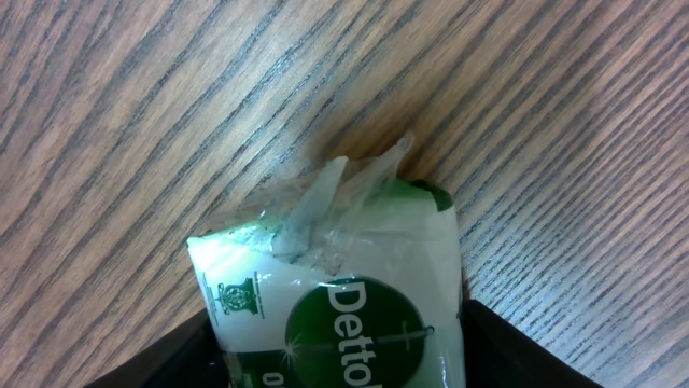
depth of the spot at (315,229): 2.6 in
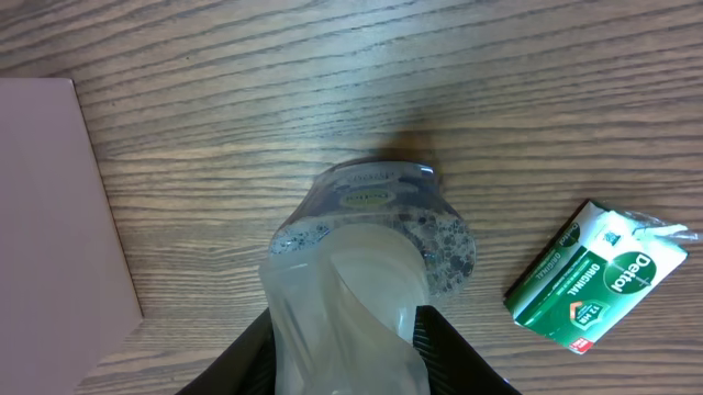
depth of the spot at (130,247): 10.4 in
